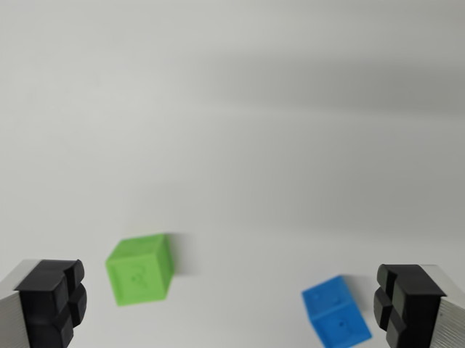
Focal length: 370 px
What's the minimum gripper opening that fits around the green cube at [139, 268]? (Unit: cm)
7.6 cm

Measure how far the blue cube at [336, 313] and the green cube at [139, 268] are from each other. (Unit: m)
0.218 m

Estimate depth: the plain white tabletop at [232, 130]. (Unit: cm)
40.0 cm

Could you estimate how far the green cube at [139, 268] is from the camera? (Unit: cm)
38.9 cm

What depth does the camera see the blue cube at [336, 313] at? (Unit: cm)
40.5 cm

